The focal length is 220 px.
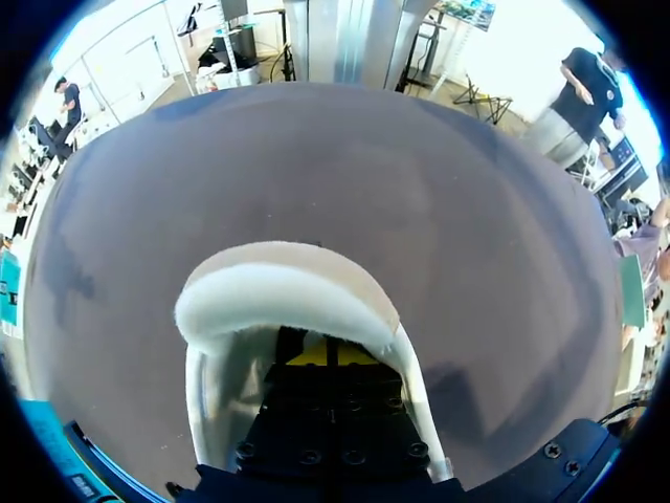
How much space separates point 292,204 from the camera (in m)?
0.171

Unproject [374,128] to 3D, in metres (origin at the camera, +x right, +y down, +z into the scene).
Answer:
(0.045, -0.140, 0.210)

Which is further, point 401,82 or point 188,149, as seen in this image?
point 401,82

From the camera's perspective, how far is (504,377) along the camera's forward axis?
5.07 inches

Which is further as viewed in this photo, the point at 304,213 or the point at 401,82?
the point at 401,82

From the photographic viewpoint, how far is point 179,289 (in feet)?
0.470

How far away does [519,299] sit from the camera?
0.153m

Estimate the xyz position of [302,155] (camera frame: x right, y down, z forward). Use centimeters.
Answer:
(-2.9, -9.4, 19.0)

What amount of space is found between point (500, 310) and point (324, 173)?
7.82 inches

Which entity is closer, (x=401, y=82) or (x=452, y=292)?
(x=452, y=292)

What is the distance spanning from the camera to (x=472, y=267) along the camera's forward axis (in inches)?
6.34

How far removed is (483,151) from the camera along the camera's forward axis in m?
0.218

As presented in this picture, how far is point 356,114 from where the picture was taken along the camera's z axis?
0.714 feet

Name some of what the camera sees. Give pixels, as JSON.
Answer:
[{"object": "shoe", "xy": [284, 294]}]

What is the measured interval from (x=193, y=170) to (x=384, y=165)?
193 mm

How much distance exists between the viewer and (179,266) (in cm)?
14.9

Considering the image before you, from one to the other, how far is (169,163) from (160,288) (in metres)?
0.148

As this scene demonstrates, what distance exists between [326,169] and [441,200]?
0.108 m
